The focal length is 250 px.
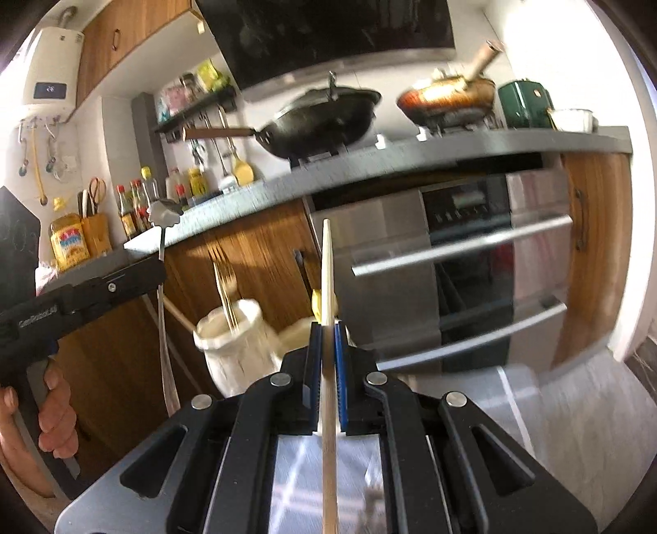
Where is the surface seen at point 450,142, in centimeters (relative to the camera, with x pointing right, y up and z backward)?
(20.8, 21.0, -34.3)

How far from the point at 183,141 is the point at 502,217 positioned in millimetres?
1224

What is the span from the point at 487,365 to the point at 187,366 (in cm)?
81.5

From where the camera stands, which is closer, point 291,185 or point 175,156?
point 291,185

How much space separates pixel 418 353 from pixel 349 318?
7.07 inches

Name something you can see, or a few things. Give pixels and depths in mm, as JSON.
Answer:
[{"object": "cream ceramic utensil holder", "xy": [234, 349], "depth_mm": 226}, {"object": "grey checked cloth", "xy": [296, 464], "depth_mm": 219}, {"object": "counter", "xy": [411, 152], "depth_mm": 359}, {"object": "wooden chopstick", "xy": [327, 279], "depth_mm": 145}, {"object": "wooden cabinet", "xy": [255, 263], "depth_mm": 480}]

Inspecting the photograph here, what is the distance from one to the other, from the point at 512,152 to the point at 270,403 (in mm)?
514

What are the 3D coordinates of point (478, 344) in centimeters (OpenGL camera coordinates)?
(31.9, -15.5, -43.8)

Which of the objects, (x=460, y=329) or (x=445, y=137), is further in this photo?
(x=460, y=329)

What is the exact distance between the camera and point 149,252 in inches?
18.34

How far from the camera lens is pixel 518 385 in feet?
0.689

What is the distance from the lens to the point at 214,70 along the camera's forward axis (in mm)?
713

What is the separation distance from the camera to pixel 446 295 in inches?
18.45

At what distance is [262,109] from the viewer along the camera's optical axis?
87.3 centimetres

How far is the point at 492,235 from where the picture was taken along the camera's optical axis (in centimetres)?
38.0

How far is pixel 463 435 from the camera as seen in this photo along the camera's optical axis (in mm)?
49

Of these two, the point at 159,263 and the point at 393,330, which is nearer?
the point at 159,263

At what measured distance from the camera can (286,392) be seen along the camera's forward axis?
75mm
